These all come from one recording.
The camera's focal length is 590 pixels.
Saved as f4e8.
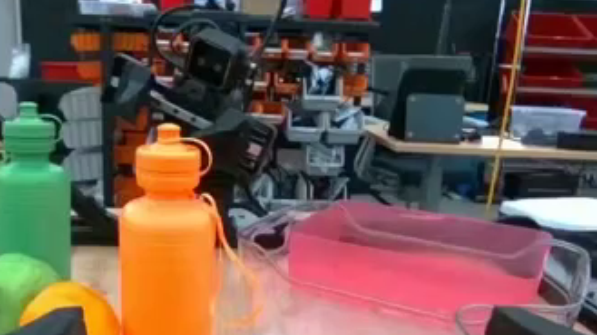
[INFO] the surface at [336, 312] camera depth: 1.9 ft
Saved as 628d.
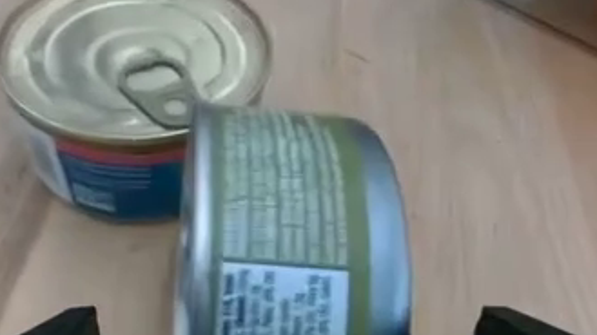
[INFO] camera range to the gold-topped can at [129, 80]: 0.6 ft
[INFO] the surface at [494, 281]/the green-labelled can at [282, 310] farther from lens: the surface at [494, 281]
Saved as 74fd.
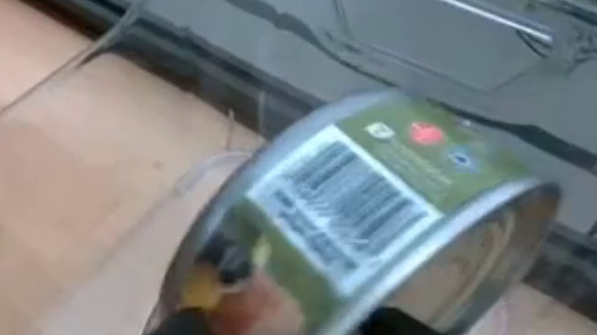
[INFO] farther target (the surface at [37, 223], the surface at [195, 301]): the surface at [37, 223]
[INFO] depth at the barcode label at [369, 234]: 0.3 ft
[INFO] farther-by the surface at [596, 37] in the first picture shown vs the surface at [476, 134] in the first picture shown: 7.1 ft
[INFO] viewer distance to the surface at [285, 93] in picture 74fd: 0.9 ft
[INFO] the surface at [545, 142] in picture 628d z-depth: 0.8 ft
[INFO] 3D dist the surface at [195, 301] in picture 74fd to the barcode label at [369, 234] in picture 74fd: 0.1 ft
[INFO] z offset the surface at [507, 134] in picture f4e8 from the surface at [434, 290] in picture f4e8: 7.2 ft
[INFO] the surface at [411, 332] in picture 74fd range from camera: 0.3 ft
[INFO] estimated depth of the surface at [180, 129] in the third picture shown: 0.9 ft
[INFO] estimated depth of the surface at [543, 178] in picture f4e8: 11.5 ft
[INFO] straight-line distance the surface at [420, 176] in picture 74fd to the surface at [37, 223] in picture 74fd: 0.6 ft
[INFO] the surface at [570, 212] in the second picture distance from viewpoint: 0.7 ft
